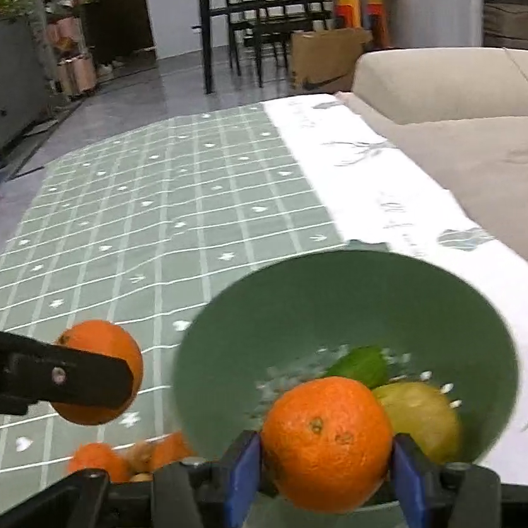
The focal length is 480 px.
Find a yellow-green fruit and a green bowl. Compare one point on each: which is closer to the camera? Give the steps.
Yellow-green fruit: pixel (420, 411), depth ~ 24.8 cm
Green bowl: pixel (279, 325), depth ~ 33.9 cm
Comparison: 24.8 < 33.9
Closer: yellow-green fruit
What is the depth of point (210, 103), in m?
2.628
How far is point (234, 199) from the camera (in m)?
0.589
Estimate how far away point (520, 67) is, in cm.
88.4
